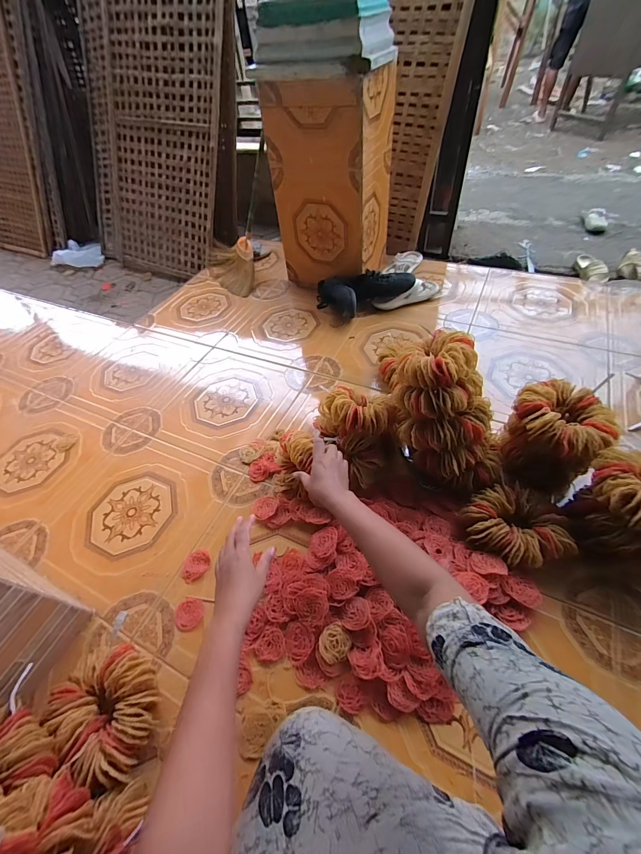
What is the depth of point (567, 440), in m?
0.647
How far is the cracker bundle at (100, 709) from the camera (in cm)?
55.7
